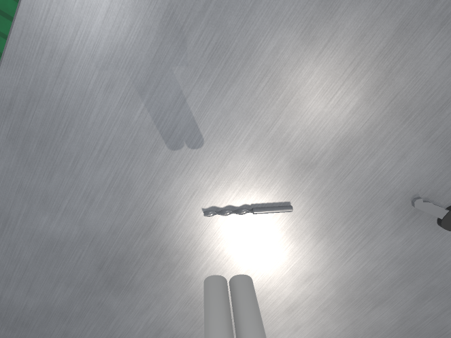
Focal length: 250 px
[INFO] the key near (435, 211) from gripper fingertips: 0.165 metres
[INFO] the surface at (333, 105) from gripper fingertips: 0.115 metres
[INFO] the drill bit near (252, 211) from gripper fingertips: 0.063 metres
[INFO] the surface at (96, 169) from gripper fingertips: 0.100 metres
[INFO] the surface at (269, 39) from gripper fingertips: 0.122 metres
